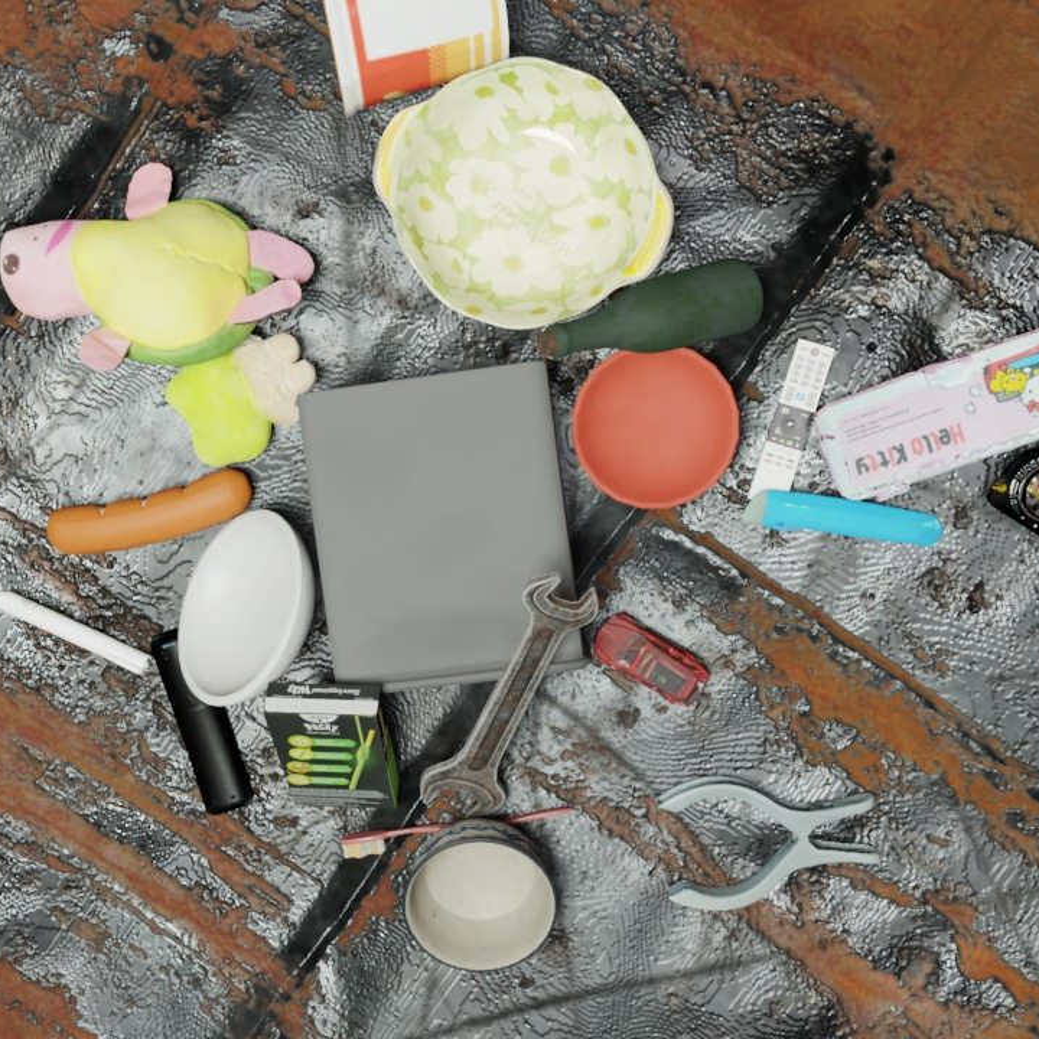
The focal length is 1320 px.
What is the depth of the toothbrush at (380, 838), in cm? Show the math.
Edge pixels: (340, 844), (574, 811)
Real size across the line of sight ≈ 18.5 cm
Size in the image = sqrt((574 - 340)^2 + (844 - 811)^2) = 236 px
Distance from the camera = focal length * real size / size in the image = 1320 * 18.5 / 236 = 103.5 cm
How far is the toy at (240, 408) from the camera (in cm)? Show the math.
Edge pixels: (191, 438), (315, 369)
Real size across the line of sight ≈ 10.8 cm
Size in the image = sqrt((315 - 191)^2 + (438 - 369)^2) = 142 px
Distance from the camera = focal length * real size / size in the image = 1320 * 10.8 / 142 = 100.4 cm
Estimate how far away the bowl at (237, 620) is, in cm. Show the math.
Edge pixels: (274, 511), (215, 706)
Real size across the line of sight ≈ 15.3 cm
Size in the image = sqrt((274 - 215)^2 + (706 - 511)^2) = 204 px
Distance from the camera = focal length * real size / size in the image = 1320 * 15.3 / 204 = 99.0 cm
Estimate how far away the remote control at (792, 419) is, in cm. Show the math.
Edge pixels: (817, 342), (767, 490)
Real size across the line of sight ≈ 11.7 cm
Size in the image = sqrt((817 - 767)^2 + (490 - 342)^2) = 156 px
Distance from the camera = focal length * real size / size in the image = 1320 * 11.7 / 156 = 99.0 cm
